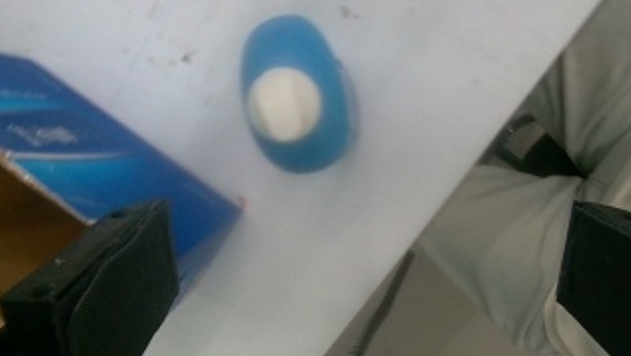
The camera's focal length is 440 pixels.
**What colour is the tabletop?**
White

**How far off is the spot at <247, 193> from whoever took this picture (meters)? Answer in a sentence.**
The spot at <247, 193> has a depth from the camera of 0.40 m.

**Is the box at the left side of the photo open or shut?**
The box is open, with its brown inside showing.

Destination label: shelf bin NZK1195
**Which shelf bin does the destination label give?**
The label gives shelf bin NZK1195.

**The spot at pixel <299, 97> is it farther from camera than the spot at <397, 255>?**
No.

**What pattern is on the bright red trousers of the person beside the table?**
The trousers aren't bright red; they are a plain greyish beige.

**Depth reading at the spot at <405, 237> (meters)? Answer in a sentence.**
The distance between the lens and the spot at <405, 237> is 0.39 m.

